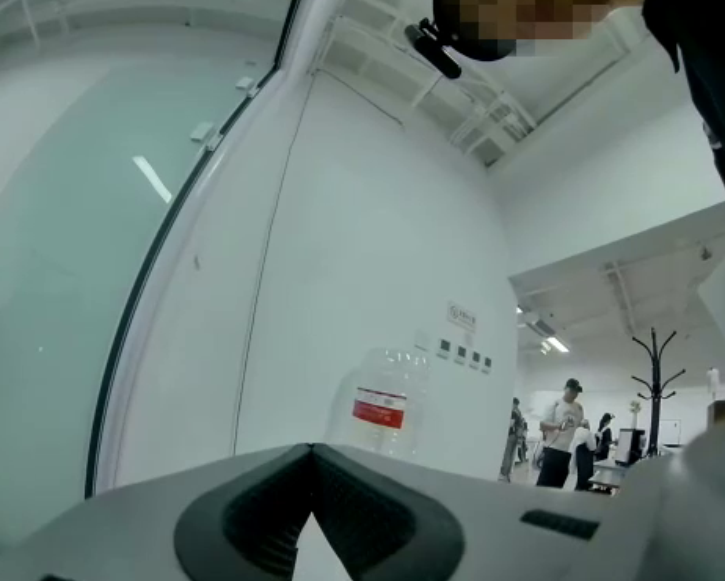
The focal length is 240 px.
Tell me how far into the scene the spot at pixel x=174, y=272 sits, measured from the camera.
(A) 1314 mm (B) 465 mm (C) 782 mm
(B) 465 mm
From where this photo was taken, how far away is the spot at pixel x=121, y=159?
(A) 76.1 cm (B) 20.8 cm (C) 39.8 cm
(C) 39.8 cm
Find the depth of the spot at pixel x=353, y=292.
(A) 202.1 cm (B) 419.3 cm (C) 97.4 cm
(C) 97.4 cm
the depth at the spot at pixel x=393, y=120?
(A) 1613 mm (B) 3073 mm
(A) 1613 mm
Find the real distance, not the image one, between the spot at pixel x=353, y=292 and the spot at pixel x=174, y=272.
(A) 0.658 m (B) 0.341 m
(A) 0.658 m
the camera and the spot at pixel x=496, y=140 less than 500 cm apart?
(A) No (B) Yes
(B) Yes
